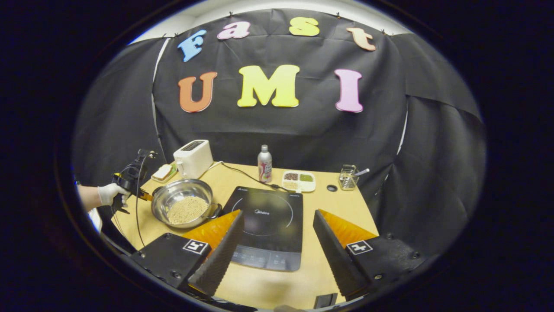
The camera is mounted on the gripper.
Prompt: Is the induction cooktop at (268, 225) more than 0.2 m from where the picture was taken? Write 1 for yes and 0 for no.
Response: 1

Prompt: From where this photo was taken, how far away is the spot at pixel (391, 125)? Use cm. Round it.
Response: 59

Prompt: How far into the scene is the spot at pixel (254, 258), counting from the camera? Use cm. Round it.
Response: 25

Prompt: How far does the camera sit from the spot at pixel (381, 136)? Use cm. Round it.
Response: 65

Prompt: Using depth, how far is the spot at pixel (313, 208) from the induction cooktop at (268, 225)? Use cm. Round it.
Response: 20

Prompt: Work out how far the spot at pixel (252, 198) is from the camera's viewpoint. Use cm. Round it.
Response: 48

